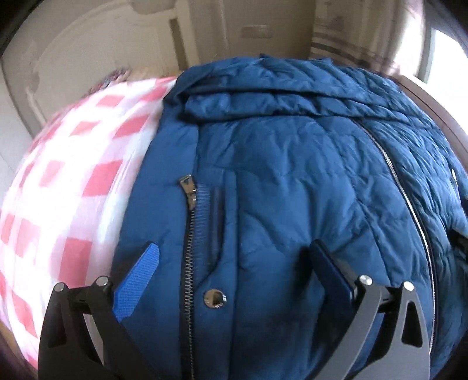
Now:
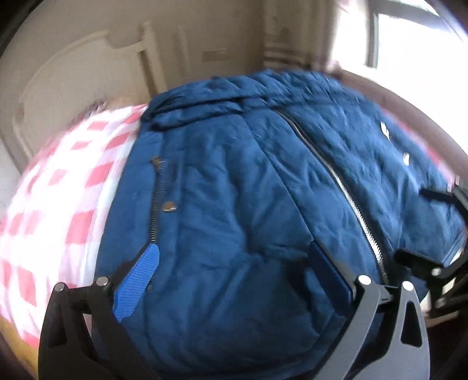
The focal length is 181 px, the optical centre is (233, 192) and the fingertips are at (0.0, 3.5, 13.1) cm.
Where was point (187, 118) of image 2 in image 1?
[238, 111]
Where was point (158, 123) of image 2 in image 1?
[193, 111]
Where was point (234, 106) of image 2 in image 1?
[308, 106]
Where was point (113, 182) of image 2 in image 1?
[121, 198]
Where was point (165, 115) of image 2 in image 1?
[203, 99]
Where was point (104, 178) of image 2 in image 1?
[107, 186]
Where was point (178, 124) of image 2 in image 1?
[223, 117]
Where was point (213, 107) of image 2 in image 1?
[277, 100]
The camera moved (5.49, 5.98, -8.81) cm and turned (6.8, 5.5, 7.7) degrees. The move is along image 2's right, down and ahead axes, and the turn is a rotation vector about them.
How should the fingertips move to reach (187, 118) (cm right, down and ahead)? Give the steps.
Same point in image 1: (238, 111)
Lens distortion: too large to triangulate
Estimated depth: about 28.2 cm
Right of the camera: about -7.8 cm
Down from the camera: about -12.6 cm
Offset = (right, down, depth) - fingertips = (-7.8, -12.6, 28.2) - (0.0, 3.5, 13.1) = (-7.8, -16.1, 15.1) cm
Would closing now pinch that exact spot? no
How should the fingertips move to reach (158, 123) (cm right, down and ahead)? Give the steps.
Same point in image 1: (193, 111)
Lens distortion: too large to triangulate
Estimated depth: about 28.1 cm
Right of the camera: about -13.1 cm
Down from the camera: about -12.2 cm
Offset = (right, down, depth) - fingertips = (-13.1, -12.2, 28.1) - (0.0, 3.5, 13.1) = (-13.1, -15.7, 15.0) cm
Would closing now pinch that exact spot? no
